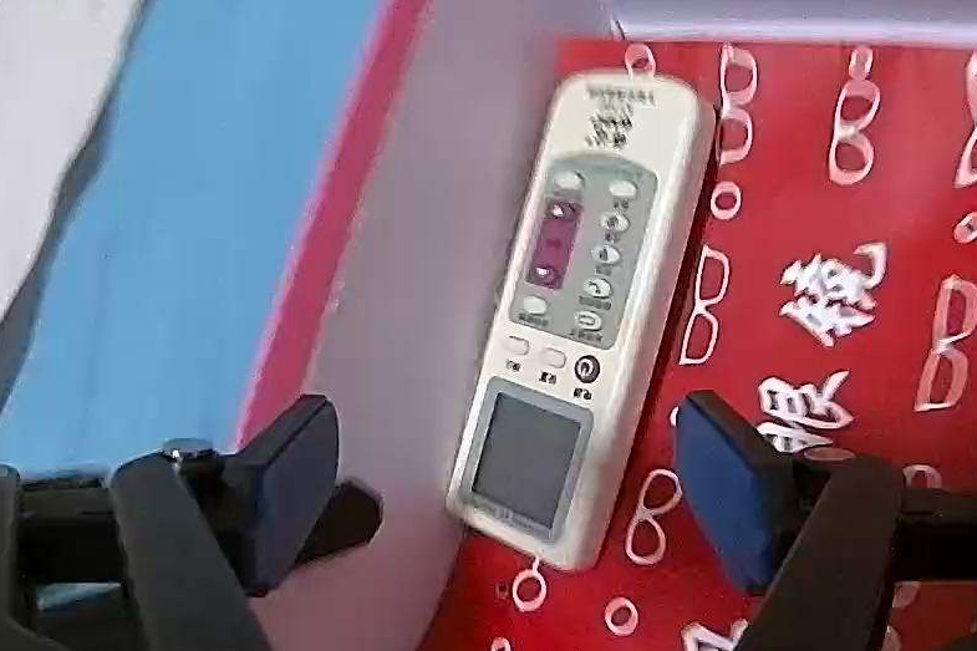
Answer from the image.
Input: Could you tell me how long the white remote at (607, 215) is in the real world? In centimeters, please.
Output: Roughly 14.4 cm.
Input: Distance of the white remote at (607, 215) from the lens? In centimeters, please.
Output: Roughly 27.1 cm.
